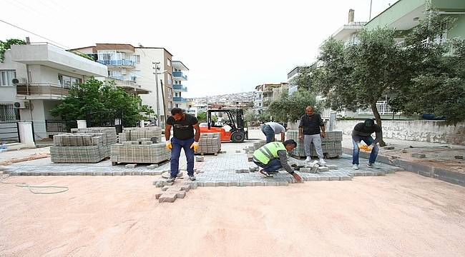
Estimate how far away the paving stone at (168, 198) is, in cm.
366.6
